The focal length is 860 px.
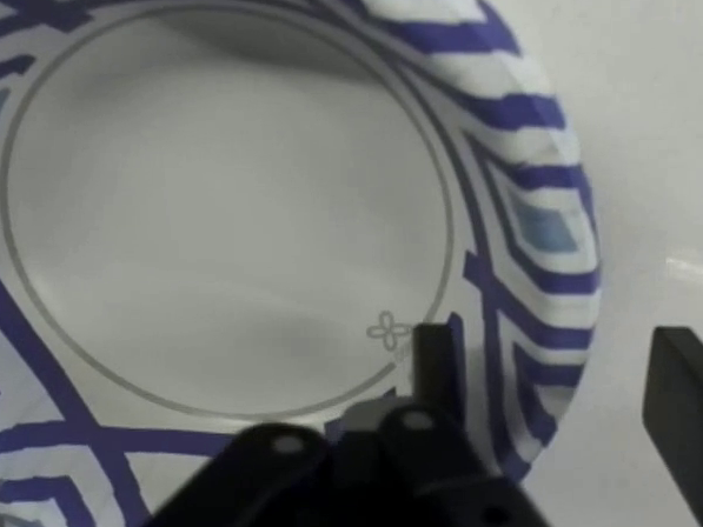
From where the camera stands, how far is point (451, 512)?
0.314 ft

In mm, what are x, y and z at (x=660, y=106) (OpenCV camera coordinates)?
(64, -33, 178)

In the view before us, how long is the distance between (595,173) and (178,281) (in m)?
0.10

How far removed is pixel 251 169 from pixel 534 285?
68 millimetres

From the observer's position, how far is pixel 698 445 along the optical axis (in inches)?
5.40

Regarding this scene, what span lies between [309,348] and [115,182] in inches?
2.31

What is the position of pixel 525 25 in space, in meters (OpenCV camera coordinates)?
(0.035, -0.048, 0.174)

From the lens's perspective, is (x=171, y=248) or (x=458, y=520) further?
(x=171, y=248)

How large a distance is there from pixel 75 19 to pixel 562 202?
96 mm

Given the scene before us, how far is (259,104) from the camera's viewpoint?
0.601 ft

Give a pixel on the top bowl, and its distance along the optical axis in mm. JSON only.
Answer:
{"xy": [219, 207], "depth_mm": 195}

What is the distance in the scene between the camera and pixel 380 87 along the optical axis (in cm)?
17.8

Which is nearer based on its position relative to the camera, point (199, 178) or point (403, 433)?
point (403, 433)

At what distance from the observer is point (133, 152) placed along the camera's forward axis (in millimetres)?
191

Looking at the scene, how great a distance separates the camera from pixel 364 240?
7.67 inches

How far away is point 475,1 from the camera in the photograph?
13.7cm

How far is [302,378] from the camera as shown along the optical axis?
213mm

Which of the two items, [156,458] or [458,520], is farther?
[156,458]
